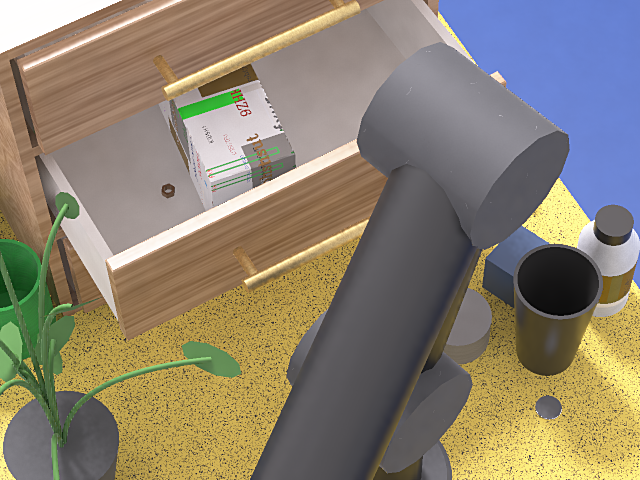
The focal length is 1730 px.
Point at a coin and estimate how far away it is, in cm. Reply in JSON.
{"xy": [548, 407], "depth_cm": 136.9}
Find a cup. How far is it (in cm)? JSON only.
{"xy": [556, 293], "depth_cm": 137.3}
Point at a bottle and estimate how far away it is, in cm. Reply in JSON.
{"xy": [612, 255], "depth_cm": 135.0}
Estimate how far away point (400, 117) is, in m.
1.010
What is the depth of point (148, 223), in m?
1.327
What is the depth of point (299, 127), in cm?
137.6
